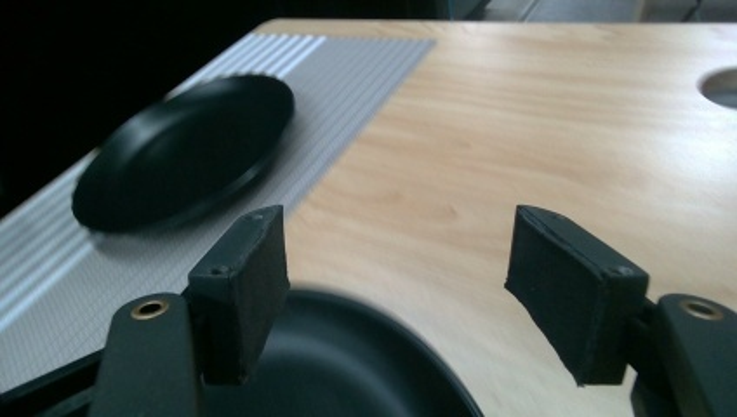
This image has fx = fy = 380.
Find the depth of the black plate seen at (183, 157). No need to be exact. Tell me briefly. The depth of the black plate seen at (183, 157) is 37 centimeters.
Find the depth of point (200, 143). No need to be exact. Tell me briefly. The depth of point (200, 143) is 38 centimeters.
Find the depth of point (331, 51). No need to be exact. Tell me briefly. The depth of point (331, 51) is 44 centimeters.
